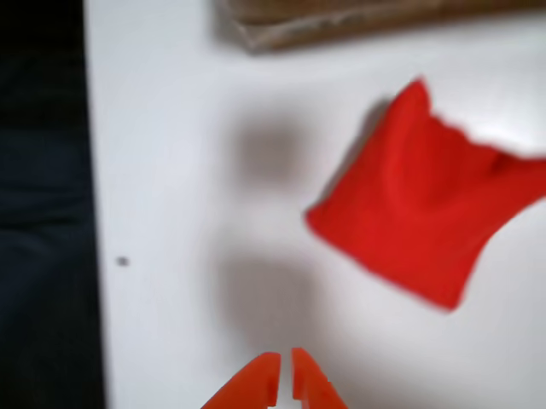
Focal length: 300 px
Question: Give me the depth of pixel (305, 235). Reply in plain English.
Answer: The picture puts pixel (305, 235) at a depth of 6.3 inches.

Question: Give me the depth of pixel (264, 148). Reply in plain English.
Answer: The picture puts pixel (264, 148) at a depth of 6.2 inches.

Question: Give me the depth of pixel (386, 69). Reply in plain English.
Answer: The picture puts pixel (386, 69) at a depth of 5.3 inches.

Question: Give me the depth of pixel (462, 67). Reply in plain English.
Answer: The picture puts pixel (462, 67) at a depth of 5.0 inches.

Question: Give me the depth of pixel (156, 72). Reply in plain English.
Answer: The picture puts pixel (156, 72) at a depth of 6.5 inches.

Question: Give me the depth of pixel (437, 46). Reply in plain English.
Answer: The picture puts pixel (437, 46) at a depth of 5.1 inches.

Question: What depth does the camera see pixel (421, 152) at? Reply in plain English.
Answer: The camera sees pixel (421, 152) at a depth of 5.2 inches.

Question: How far is pixel (462, 67) away from pixel (421, 152)? Reply in plain English.
Answer: In the real scene, pixel (462, 67) and pixel (421, 152) are separated by 1.6 inches, point to point.

